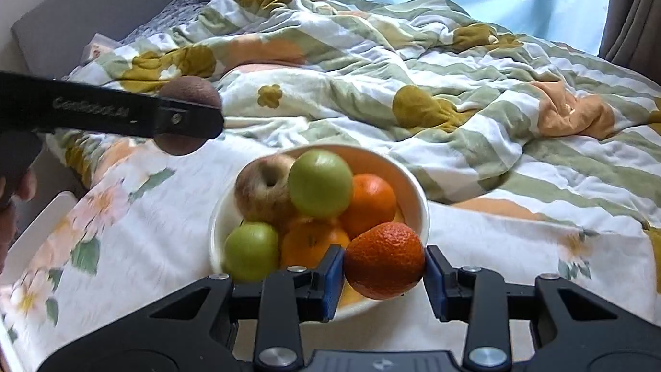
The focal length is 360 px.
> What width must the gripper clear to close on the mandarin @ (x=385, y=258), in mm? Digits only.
31
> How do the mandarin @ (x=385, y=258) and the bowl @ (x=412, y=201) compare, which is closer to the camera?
mandarin
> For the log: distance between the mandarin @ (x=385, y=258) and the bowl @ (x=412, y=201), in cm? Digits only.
19.6
